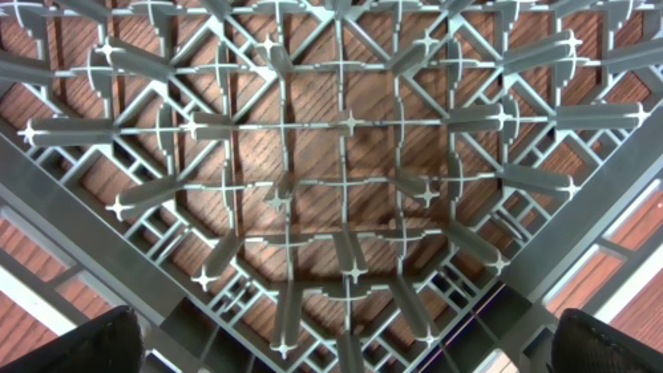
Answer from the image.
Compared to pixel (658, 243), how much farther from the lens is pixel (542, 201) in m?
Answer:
Subtracting the depth of pixel (658, 243) from that of pixel (542, 201) gives 0.082 metres.
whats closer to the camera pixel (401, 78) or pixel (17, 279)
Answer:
Between pixel (401, 78) and pixel (17, 279), the one that comes first in depth is pixel (17, 279).
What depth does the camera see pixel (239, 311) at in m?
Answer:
Judging by eye, pixel (239, 311) is 0.297 metres from the camera.
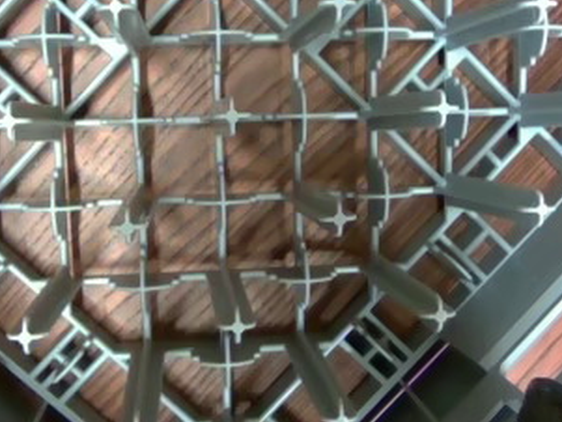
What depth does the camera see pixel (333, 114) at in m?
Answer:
Judging by eye, pixel (333, 114) is 0.288 metres from the camera.
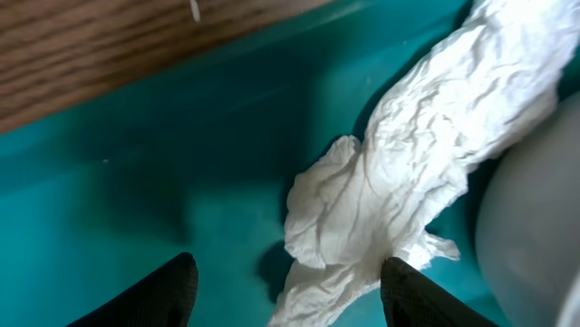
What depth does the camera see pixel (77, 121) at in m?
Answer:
Judging by eye, pixel (77, 121) is 0.076 metres from the camera.
